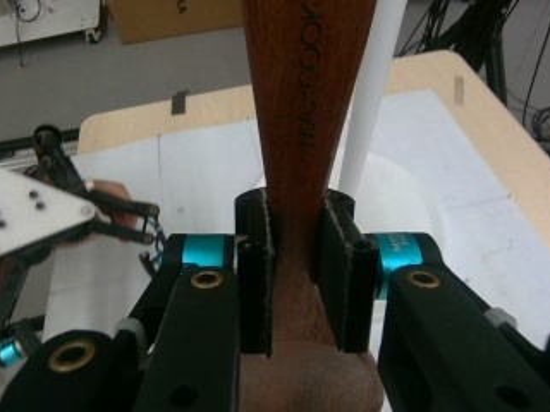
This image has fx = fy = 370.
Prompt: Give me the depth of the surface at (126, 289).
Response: 37.2 cm.

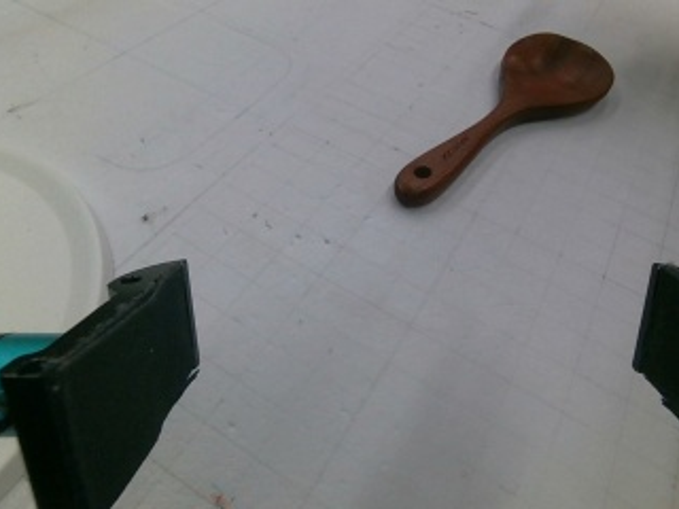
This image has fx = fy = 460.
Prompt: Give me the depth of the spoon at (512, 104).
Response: 28.0 cm.

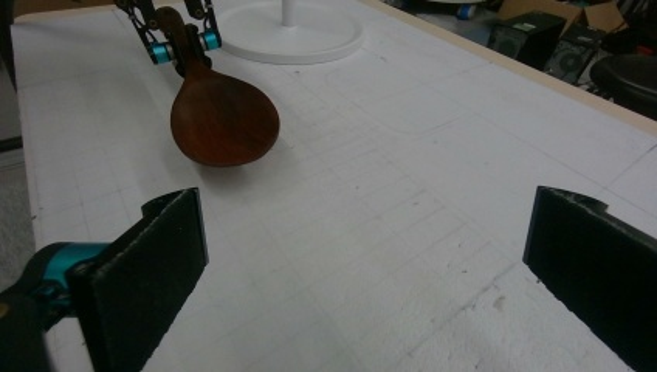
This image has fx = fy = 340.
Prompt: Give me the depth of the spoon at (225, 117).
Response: 23.7 cm.

